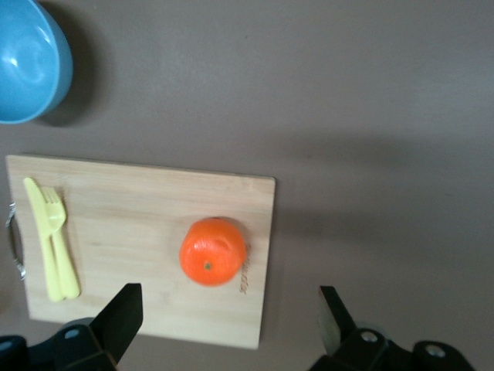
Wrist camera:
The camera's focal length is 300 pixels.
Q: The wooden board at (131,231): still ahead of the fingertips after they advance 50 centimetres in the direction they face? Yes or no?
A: No.
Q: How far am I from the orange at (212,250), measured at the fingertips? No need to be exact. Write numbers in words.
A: Fifteen centimetres.
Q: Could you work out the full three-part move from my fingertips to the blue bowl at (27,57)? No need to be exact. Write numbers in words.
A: Twenty-four centimetres left, then nineteen centimetres up, then eighteen centimetres forward.
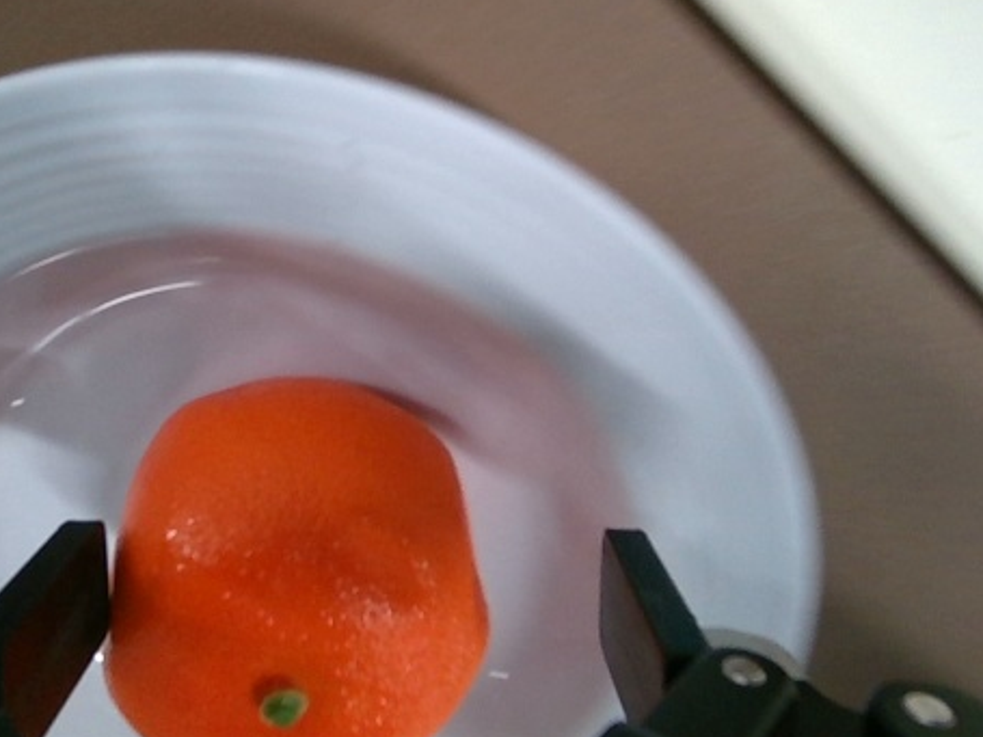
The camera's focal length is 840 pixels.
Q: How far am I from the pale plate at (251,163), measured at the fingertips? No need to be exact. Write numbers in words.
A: Eight centimetres.
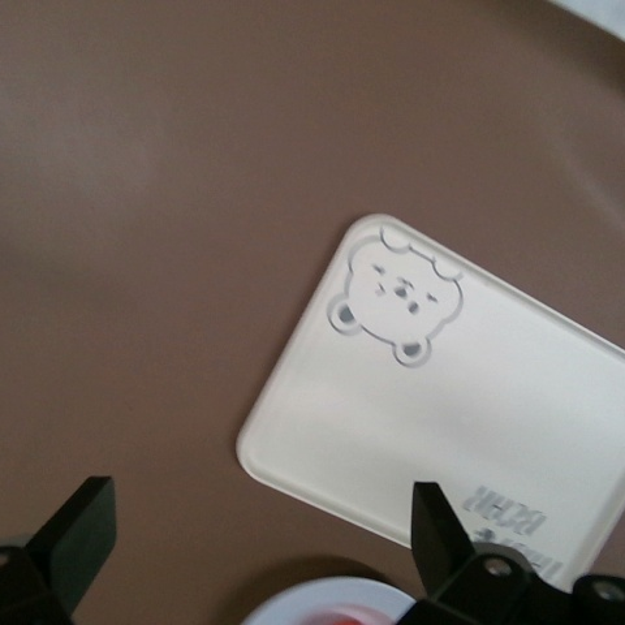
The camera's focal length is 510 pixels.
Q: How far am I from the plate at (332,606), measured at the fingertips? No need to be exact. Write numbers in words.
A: Thirty-seven centimetres.
